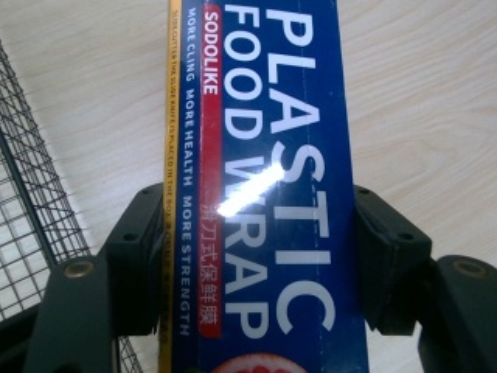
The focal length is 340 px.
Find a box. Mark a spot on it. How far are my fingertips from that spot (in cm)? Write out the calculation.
Where the fingertips would meet: at (247, 209), depth ~ 11.4 cm
Box: at (261, 313), depth ~ 7.9 cm
Ahead = object depth - fingertip depth = 7.9 - 11.4 = -3.5 cm
Right of the fingertips ~ 0.0 cm
Down from the fingertips ~ 2.2 cm
Straight-line distance = sqrt(ahead**2 + right**2 + down**2) = sqrt((-3.5)**2 + 0.0**2 + 2.2**2) = 4.1 cm
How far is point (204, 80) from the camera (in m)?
0.091
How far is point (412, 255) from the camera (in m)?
0.071
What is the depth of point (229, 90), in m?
0.092
